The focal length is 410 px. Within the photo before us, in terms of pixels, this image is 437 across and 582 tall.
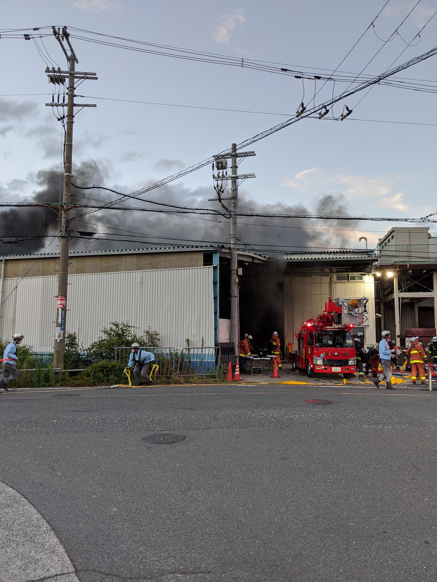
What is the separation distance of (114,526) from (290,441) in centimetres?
347

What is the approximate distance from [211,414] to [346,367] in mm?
9542

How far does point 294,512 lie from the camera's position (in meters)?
4.16

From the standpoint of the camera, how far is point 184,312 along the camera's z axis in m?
18.9

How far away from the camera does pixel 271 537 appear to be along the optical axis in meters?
3.66

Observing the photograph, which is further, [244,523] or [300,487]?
[300,487]

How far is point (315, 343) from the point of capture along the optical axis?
56.6 ft

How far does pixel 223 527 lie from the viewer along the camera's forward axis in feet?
12.6

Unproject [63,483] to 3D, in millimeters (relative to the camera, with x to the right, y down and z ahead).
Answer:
(-1841, 2291, 4914)

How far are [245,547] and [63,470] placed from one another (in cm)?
289

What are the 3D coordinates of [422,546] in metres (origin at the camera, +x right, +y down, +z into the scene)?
(1.74, 2.18, 3.53)

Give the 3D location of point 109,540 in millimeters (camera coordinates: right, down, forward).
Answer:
(-951, 2186, 3613)

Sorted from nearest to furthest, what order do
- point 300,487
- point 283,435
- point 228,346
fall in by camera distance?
point 300,487 → point 283,435 → point 228,346

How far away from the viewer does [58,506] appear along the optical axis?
14.1 feet

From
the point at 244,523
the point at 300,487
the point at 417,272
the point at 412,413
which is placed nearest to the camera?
the point at 244,523

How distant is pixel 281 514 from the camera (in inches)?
162

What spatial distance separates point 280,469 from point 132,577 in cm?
268

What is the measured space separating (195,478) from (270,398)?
6165 millimetres

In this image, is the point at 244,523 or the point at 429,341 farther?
the point at 429,341

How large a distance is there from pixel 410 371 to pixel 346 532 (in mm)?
18973

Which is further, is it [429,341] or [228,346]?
[429,341]

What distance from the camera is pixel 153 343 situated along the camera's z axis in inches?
726

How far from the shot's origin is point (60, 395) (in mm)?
12062
